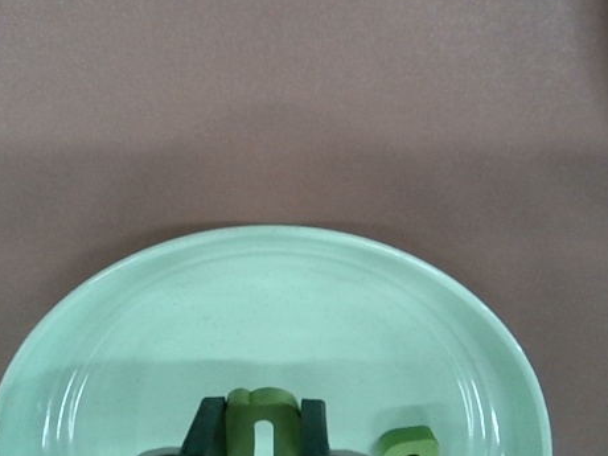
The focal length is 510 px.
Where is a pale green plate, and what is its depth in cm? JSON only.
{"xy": [317, 313], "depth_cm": 18.4}
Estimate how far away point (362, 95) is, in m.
0.166
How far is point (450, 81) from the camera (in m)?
0.165
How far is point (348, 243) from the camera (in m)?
0.152
